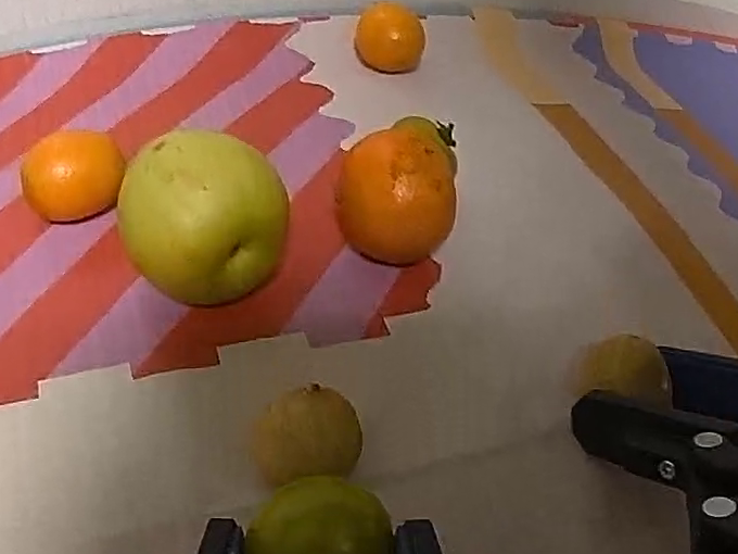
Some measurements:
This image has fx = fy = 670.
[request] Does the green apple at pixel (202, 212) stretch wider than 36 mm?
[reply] yes
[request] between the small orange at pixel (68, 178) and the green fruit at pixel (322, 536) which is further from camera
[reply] the small orange
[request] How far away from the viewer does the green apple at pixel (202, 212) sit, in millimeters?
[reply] around 168 mm
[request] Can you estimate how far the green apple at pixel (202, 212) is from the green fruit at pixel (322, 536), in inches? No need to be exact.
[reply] around 4 in
